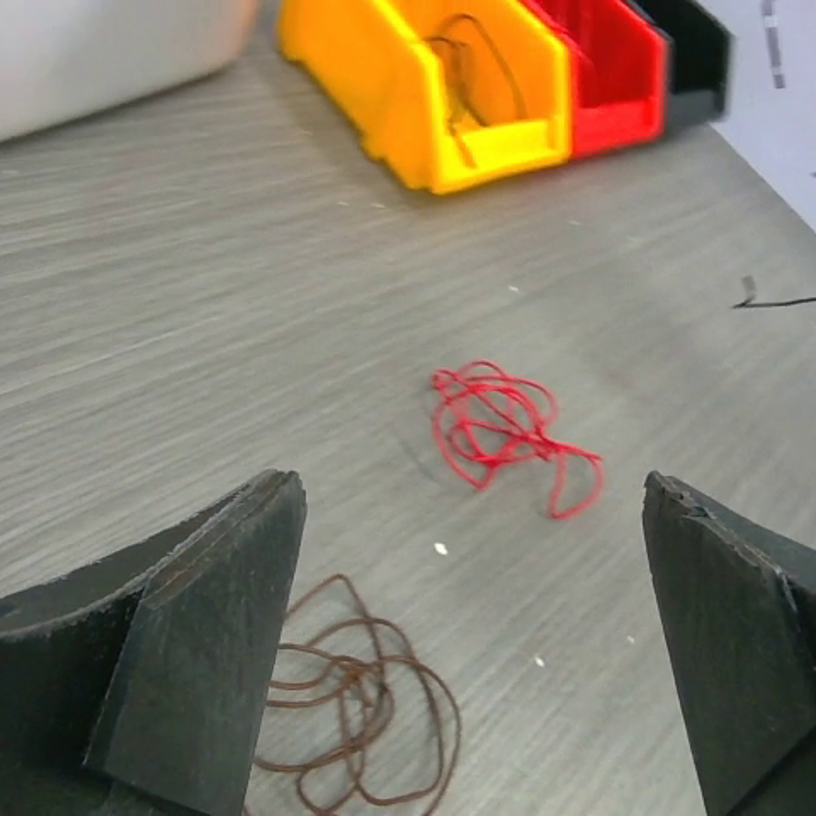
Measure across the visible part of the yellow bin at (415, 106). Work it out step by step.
True size: about 14.7 cm
Opposite edges: (332, 96), (572, 96)
Size in the image = 572 - 332 = 240 px
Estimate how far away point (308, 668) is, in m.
0.23
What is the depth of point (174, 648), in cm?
8.7
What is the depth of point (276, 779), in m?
0.21
